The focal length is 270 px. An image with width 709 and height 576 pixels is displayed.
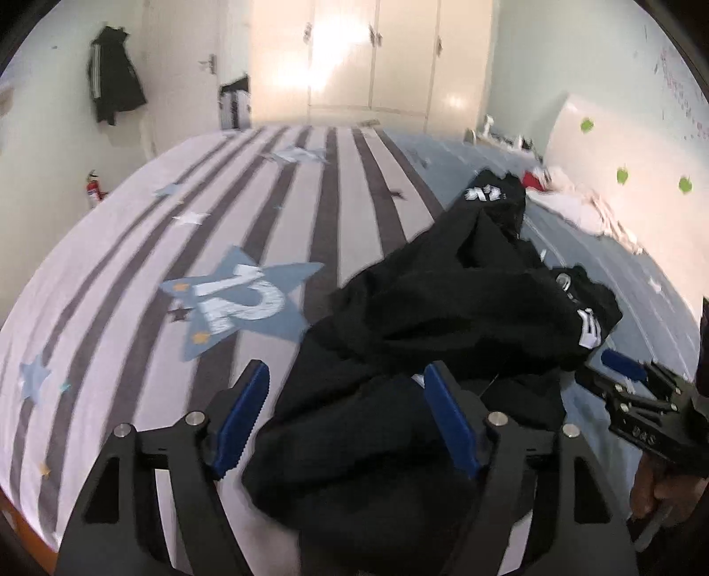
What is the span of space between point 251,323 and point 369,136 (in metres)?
0.676

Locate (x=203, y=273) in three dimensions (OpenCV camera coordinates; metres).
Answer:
(-0.153, -0.016, 0.257)

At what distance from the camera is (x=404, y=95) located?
4.525 ft

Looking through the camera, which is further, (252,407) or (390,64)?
(390,64)

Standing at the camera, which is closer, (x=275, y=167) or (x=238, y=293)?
(x=238, y=293)

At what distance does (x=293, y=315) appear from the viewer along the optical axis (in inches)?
9.36

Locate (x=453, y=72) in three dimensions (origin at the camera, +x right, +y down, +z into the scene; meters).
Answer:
(0.642, -1.360, 1.233)

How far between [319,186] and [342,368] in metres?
0.343

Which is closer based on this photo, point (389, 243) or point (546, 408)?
point (546, 408)

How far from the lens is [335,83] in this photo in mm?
1317

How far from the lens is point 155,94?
1.501m

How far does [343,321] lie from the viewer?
0.694 feet

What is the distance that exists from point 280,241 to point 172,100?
2.532m

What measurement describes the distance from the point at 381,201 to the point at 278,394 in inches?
13.38

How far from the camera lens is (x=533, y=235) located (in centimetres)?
41.3

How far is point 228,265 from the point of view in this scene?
0.899 ft

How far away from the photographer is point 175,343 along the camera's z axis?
0.195 meters

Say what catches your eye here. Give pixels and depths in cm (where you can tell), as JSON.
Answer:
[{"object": "black jacket", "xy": [113, 75]}, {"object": "crumpled black garment", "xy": [443, 301], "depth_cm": 19.1}, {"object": "striped white-and-grey sheet", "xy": [133, 275], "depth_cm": 24.2}, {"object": "wardrobe", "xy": [372, 53], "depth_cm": 117.2}]
